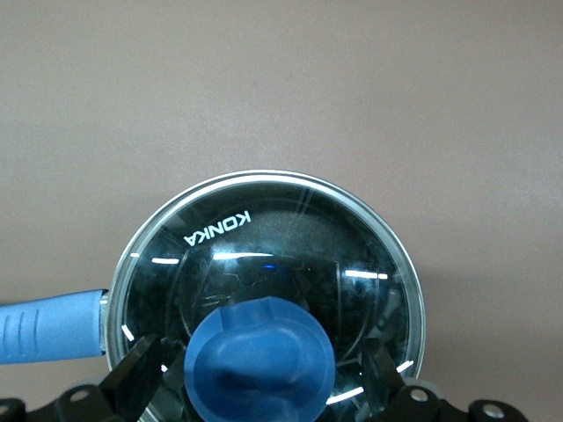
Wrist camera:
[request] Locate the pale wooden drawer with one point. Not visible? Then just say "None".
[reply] None
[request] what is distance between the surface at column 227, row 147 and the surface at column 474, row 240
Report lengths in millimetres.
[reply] 205mm
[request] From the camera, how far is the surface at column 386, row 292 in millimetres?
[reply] 175mm
